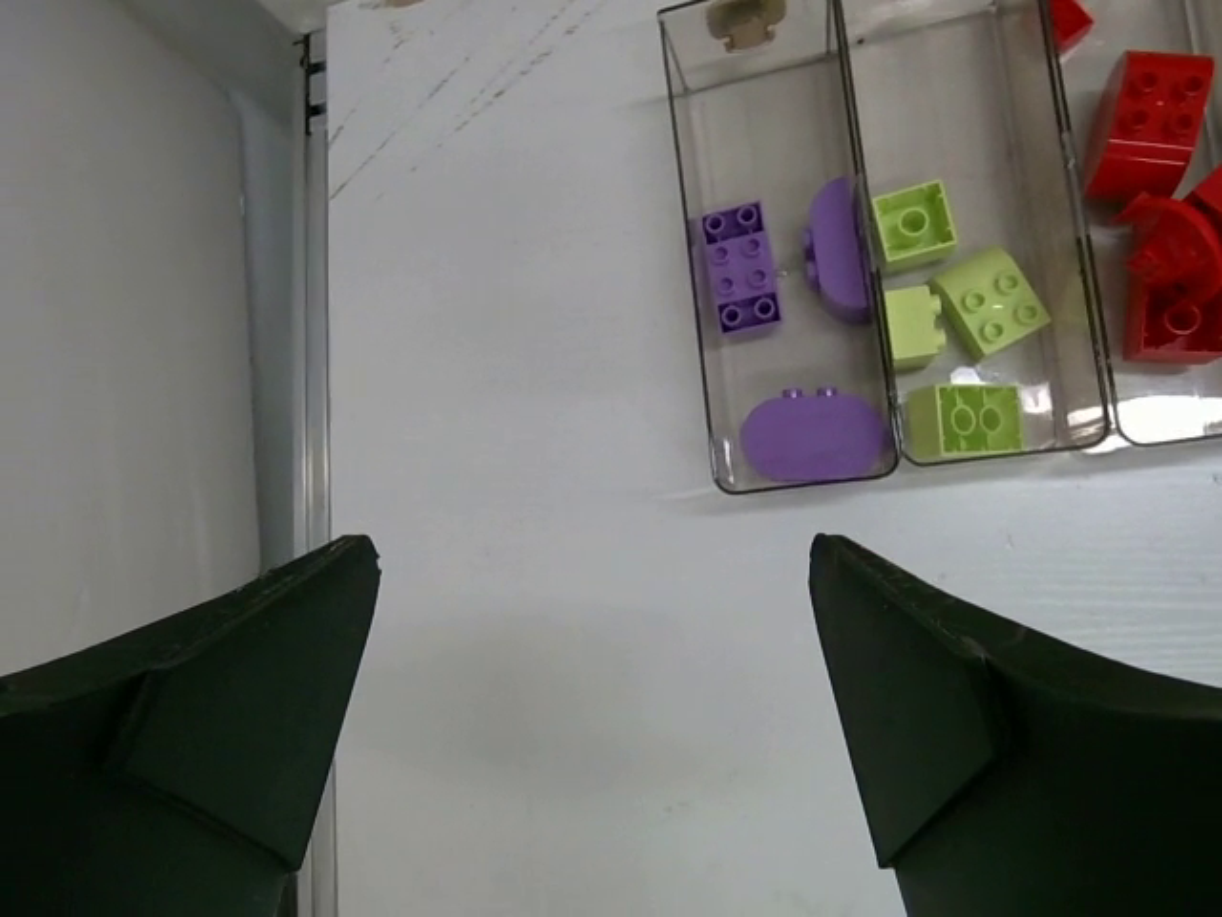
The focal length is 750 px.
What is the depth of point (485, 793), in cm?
40.6
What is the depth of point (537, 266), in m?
0.419
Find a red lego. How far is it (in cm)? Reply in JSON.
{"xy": [1152, 106], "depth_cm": 30.4}
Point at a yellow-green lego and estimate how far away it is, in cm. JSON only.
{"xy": [995, 310], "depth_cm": 33.2}
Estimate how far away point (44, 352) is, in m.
0.385
